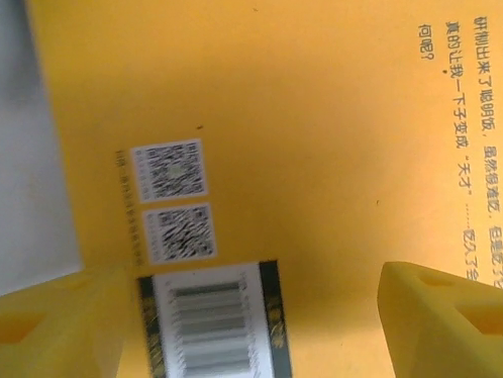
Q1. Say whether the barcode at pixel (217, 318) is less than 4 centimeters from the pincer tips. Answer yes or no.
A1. yes

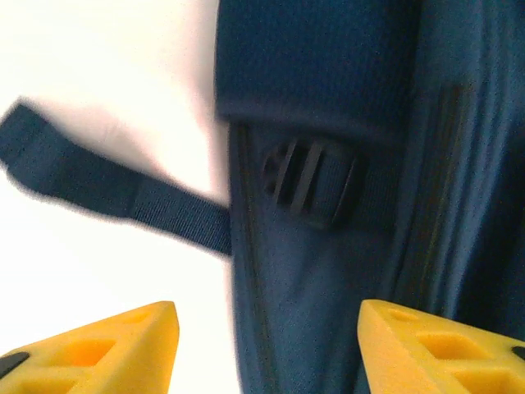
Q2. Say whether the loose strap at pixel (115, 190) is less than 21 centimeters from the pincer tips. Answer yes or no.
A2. yes

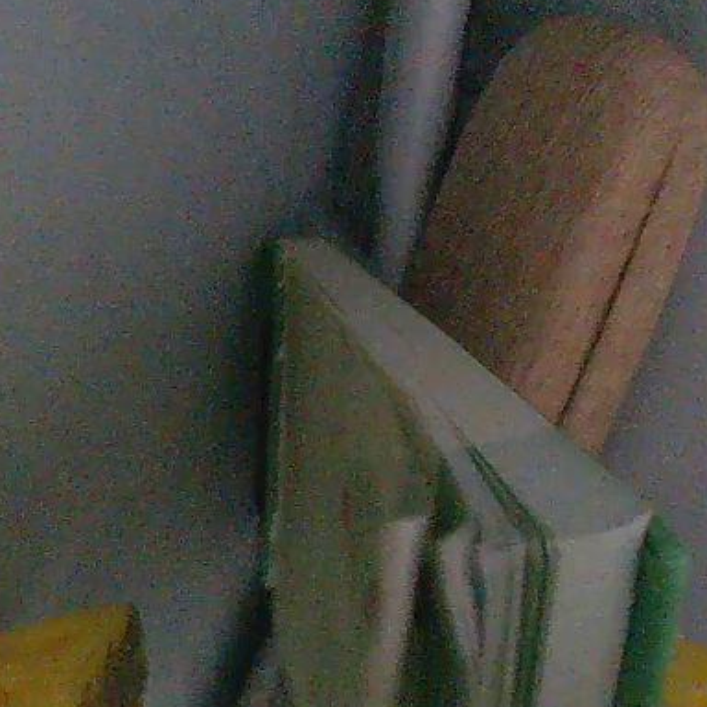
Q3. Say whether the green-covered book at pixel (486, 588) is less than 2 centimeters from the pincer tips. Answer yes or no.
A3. no

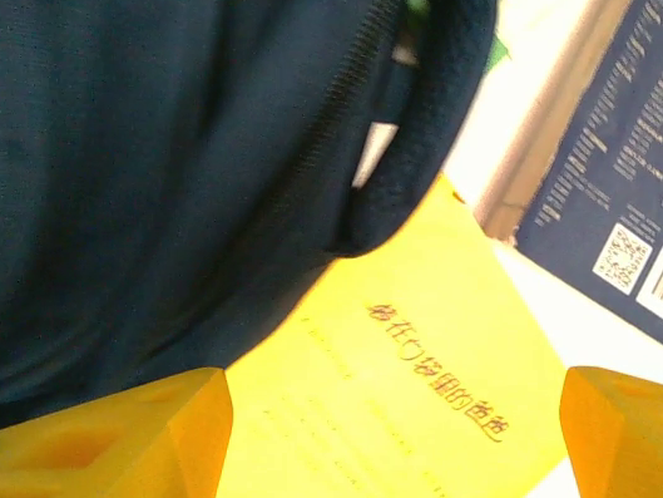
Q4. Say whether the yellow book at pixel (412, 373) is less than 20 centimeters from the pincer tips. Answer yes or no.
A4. yes

